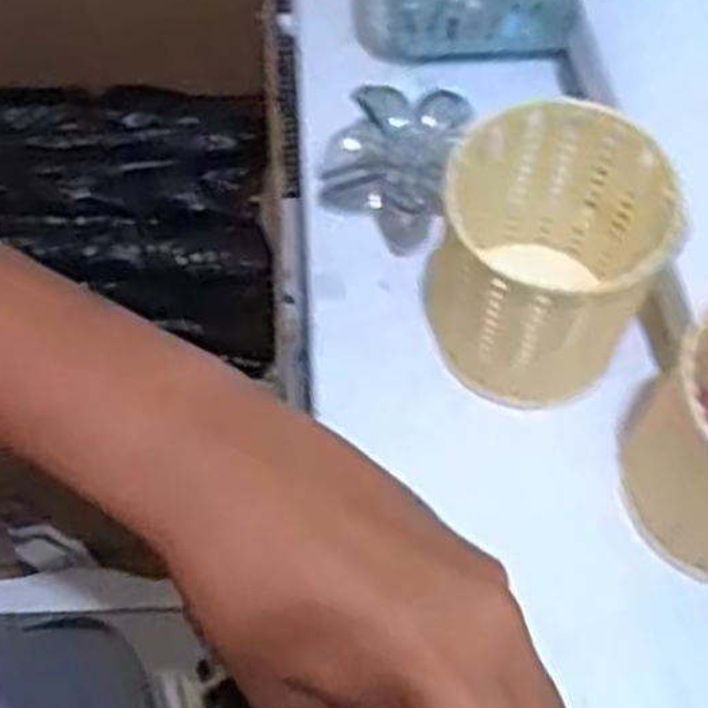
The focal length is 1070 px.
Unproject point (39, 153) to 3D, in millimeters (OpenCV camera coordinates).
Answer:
(-252, -163, 868)

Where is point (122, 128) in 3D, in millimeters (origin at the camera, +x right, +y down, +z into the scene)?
(-187, -183, 869)

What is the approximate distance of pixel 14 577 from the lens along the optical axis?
2.598 feet

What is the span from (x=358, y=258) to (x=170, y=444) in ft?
0.651

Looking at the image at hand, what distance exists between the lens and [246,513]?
0.951 feet

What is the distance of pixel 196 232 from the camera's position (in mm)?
836

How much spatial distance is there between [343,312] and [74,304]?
16.7 cm

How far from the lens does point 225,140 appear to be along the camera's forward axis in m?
0.855

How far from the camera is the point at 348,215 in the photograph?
1.600 ft

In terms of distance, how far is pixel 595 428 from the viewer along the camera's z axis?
1.453 feet

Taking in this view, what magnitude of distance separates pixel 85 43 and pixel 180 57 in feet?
0.240

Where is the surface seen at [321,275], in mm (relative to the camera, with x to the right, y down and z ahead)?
(-14, -35, 477)

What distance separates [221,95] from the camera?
34.92 inches

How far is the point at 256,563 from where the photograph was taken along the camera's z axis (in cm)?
29.0

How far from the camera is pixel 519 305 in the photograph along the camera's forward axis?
1.242 feet

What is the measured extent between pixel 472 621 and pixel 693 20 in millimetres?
316

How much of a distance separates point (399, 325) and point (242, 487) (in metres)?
0.185
